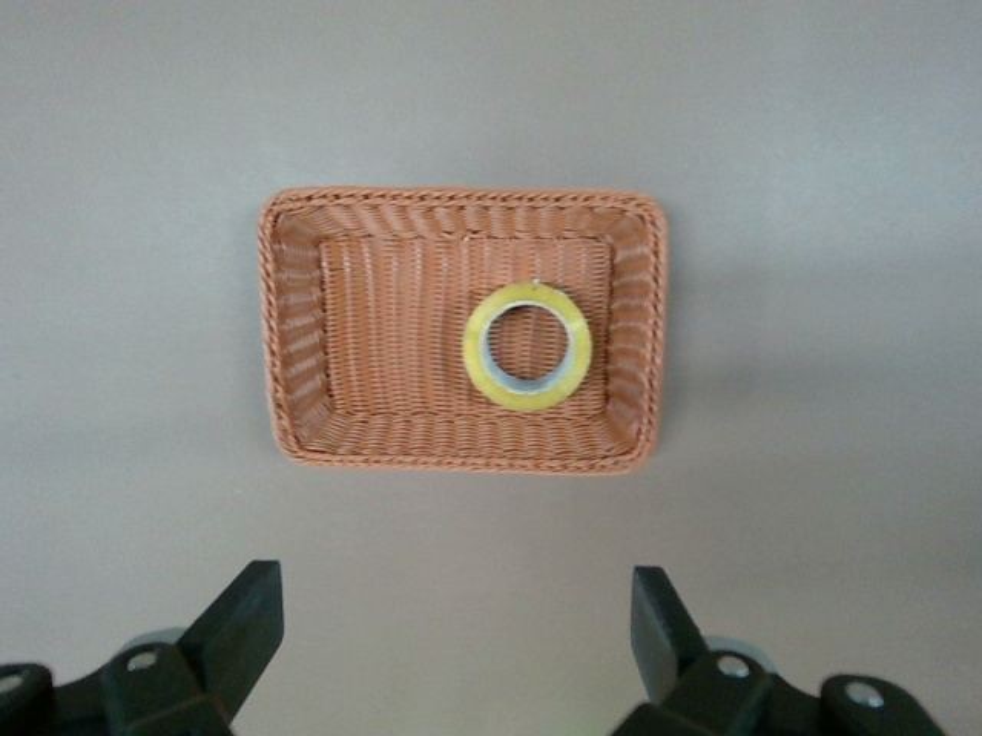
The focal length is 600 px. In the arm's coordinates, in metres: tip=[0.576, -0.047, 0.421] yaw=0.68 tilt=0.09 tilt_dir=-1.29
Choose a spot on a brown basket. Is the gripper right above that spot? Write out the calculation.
Brown basket: at (376, 275)
Going straight down, the gripper lands at: (499, 371)
Offset right in the image ≈ -0.115 m
Offset up in the image ≈ 0.089 m
Image right, in the arm's axes = (cos(yaw), sin(yaw)) = (cos(0.68), sin(0.68)) = (0.778, 0.629)
Image up, in the arm's axes = (-sin(yaw), cos(yaw)) = (-0.629, 0.778)
Move = offset right * image right + offset up * image up = -0.115 * (0.778, 0.629) + 0.089 * (-0.629, 0.778) = (-0.145, -0.003) m
Goal = tip + move = (0.576, -0.047) + (-0.145, -0.003) = (0.431, -0.050) m
Length of the move = sqrt((-0.145)^2 + (-0.003)^2) = 0.145 m
Lined up (within 0.02 m)? 0.145 >= 0.02, so no
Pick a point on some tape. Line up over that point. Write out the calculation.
Tape: at (523, 394)
Going straight down, the gripper lands at: (499, 371)
Offset right in the image ≈ 0.023 m
Offset up in the image ≈ -0.018 m
Image right, in the arm's axes = (cos(yaw), sin(yaw)) = (cos(0.68), sin(0.68)) = (0.778, 0.629)
Image up, in the arm's axes = (-sin(yaw), cos(yaw)) = (-0.629, 0.778)
Move = offset right * image right + offset up * image up = 0.023 * (0.778, 0.629) + (-0.018) * (-0.629, 0.778) = (0.029, 0.000) m
Goal = tip + move = (0.576, -0.047) + (0.029, 0.000) = (0.605, -0.047) m
Length of the move = sqrt(0.029^2 + 0.000^2) = 0.029 m
Lined up to begin with (within 0.02 m)? 0.029 >= 0.02, so no
